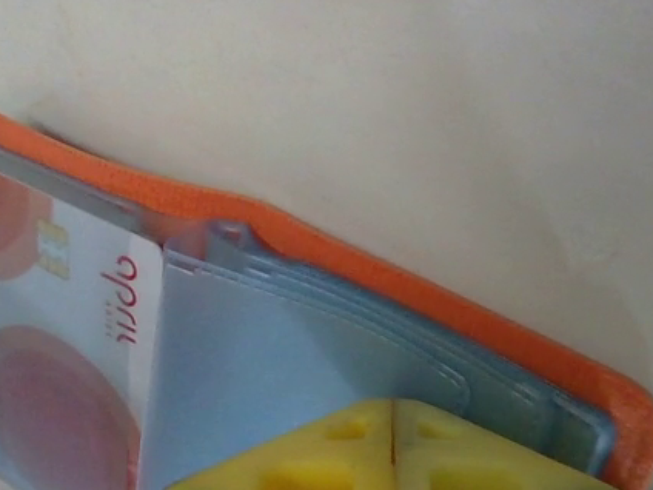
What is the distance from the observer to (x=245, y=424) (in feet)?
0.36

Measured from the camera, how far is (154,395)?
0.12m

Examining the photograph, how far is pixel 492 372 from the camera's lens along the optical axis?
0.270ft

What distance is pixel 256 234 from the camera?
10.4 cm

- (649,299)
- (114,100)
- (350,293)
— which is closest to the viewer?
(649,299)

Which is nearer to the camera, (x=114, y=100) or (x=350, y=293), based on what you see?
(x=350, y=293)

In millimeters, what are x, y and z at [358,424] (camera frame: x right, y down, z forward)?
(4, 24, 84)

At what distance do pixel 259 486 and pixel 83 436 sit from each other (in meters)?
0.09

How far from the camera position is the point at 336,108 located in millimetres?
91

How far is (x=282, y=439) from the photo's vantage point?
0.261ft

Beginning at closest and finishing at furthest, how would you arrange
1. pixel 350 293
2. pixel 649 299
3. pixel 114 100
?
pixel 649 299, pixel 350 293, pixel 114 100

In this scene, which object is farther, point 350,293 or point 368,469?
point 350,293

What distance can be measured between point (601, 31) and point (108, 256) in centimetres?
9.0

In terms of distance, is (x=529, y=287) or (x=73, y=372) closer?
(x=529, y=287)

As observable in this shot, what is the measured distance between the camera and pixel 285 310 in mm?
98

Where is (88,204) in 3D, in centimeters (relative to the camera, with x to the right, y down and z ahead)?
(-4.3, -0.8, 11.3)

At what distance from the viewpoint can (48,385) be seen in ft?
0.46

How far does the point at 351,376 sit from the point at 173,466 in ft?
0.16

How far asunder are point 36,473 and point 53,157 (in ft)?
0.28

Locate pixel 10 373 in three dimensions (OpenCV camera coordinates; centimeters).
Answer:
(-7.3, 3.0, 14.9)

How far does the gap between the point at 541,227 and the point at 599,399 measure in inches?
0.94

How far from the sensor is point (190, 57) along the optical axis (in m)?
0.11
